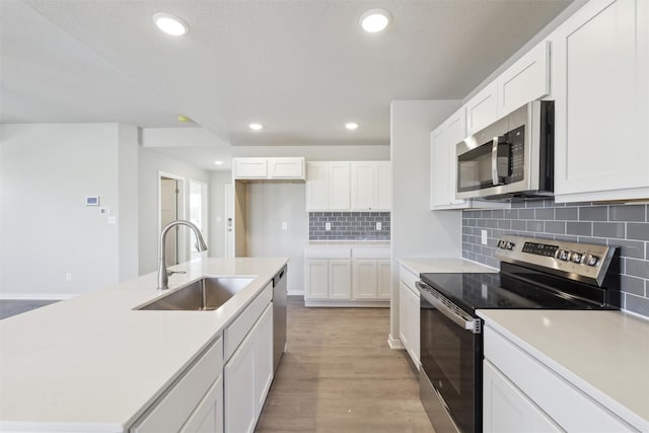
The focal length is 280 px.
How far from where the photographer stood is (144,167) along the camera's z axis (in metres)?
4.40

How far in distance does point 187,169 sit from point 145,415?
18.7ft

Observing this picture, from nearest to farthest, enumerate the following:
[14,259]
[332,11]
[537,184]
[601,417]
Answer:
1. [601,417]
2. [537,184]
3. [332,11]
4. [14,259]

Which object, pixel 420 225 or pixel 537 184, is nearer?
pixel 537 184

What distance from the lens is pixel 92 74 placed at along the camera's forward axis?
2.60 meters

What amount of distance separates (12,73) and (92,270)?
2613 millimetres

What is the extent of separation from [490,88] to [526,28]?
1.36 feet

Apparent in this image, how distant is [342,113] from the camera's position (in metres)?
3.08

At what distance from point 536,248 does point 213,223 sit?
6111mm

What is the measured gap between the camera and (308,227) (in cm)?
441

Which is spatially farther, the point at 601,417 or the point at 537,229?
the point at 537,229

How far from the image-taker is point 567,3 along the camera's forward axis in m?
1.51

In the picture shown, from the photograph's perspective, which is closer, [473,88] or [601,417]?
[601,417]

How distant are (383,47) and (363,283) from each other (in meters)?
2.83

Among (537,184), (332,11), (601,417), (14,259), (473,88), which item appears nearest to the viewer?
(601,417)

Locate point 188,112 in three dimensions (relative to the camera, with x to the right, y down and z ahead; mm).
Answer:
(-1488, -1139, 3076)

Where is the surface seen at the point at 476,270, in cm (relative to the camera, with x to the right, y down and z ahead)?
(114, 40, 211)

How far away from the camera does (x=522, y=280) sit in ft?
5.55

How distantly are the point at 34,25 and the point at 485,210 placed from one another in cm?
352

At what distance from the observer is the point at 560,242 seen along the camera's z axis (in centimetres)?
147

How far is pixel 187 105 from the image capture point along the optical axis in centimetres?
289

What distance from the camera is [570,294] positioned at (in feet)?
4.47

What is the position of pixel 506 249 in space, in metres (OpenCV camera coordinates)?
(1.21, 0.22, 1.88)
